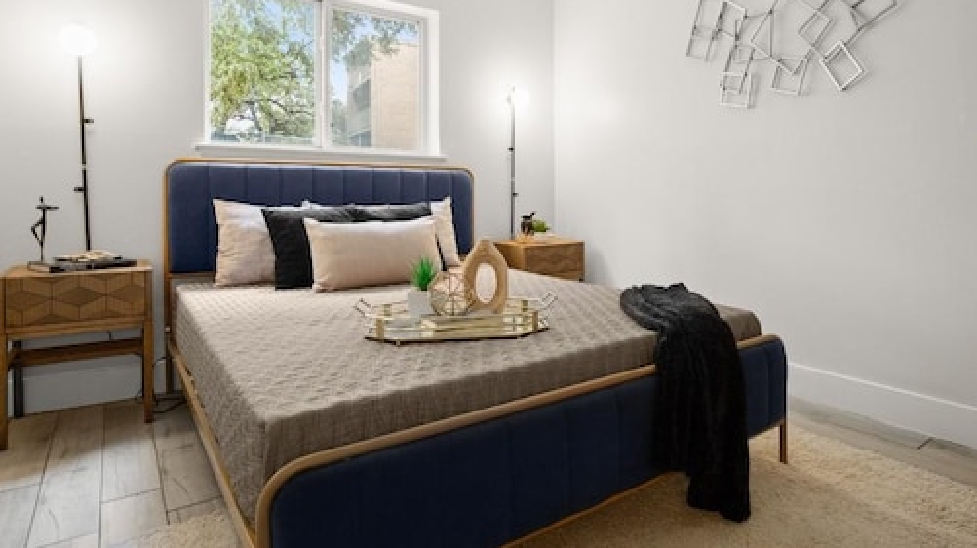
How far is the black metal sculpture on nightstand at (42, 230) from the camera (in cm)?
293.2
